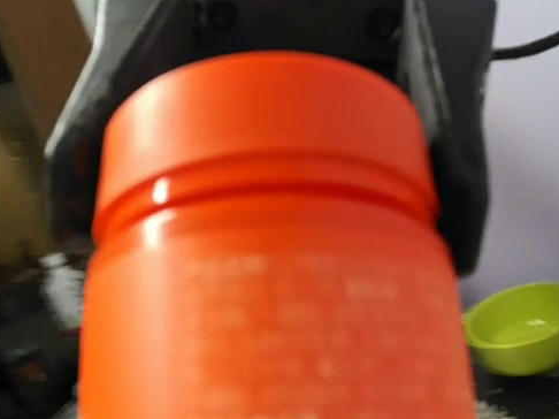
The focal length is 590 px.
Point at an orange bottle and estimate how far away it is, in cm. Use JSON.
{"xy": [275, 349], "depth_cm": 5.5}
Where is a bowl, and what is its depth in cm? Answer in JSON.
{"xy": [525, 329], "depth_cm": 55.0}
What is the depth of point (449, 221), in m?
0.081
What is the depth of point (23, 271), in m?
3.586
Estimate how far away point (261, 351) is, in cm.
5.5
